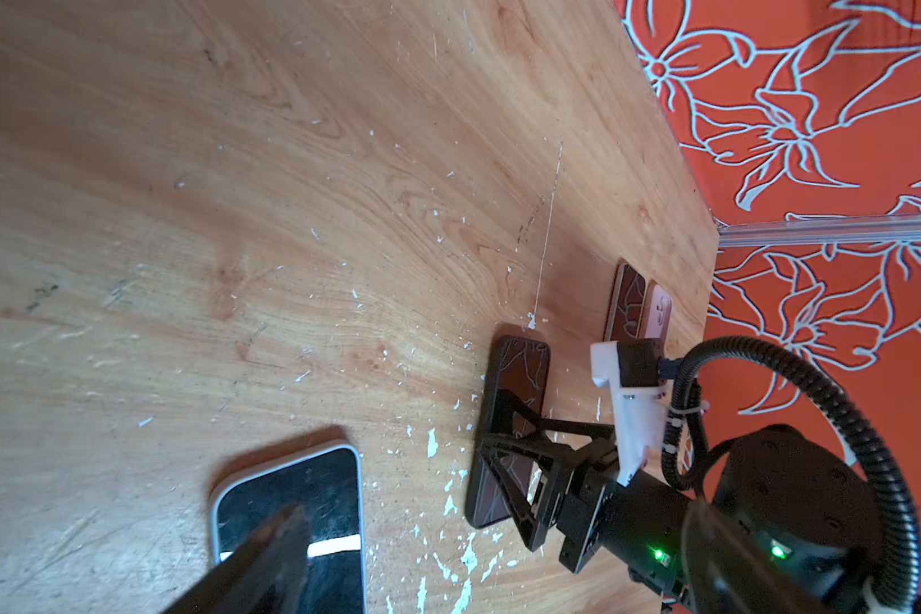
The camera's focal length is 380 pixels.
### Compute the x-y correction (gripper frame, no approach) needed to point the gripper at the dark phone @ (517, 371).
2.8 cm to the right; 11.1 cm down

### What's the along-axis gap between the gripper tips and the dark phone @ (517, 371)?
21.5 cm

